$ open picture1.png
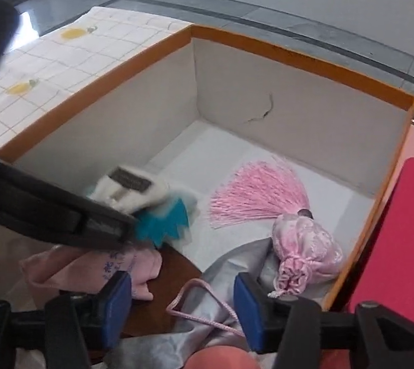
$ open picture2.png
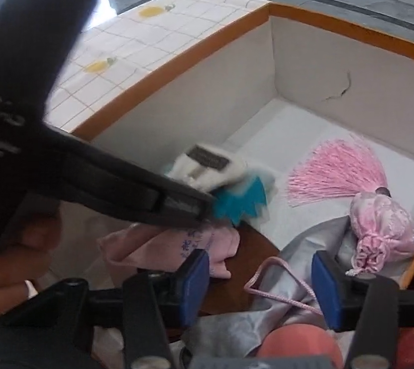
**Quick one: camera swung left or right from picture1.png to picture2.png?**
Left

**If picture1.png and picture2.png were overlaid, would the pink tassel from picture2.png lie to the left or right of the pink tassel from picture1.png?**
Right

